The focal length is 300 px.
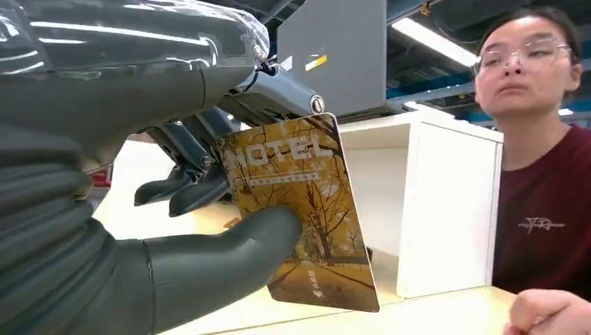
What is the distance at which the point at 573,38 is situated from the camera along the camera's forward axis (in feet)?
1.488

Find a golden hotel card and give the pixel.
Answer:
(300, 209)

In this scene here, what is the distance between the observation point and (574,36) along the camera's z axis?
1.488 ft

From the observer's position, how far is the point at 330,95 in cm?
51.1

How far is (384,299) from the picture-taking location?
1.113 feet
